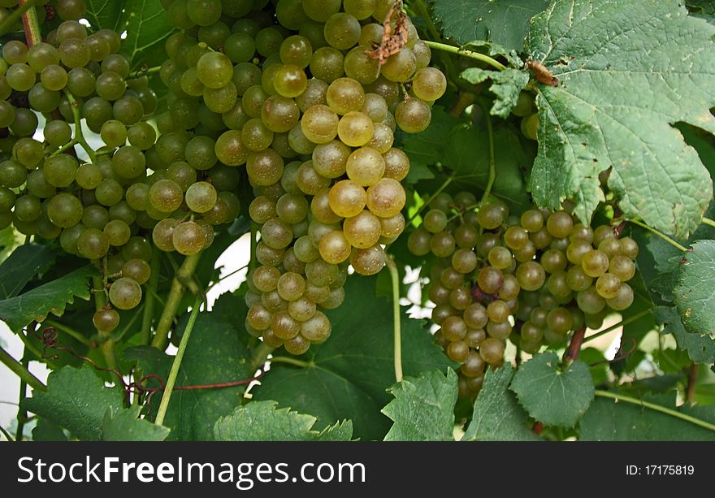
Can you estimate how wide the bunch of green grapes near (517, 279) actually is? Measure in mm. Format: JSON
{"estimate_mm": 106}
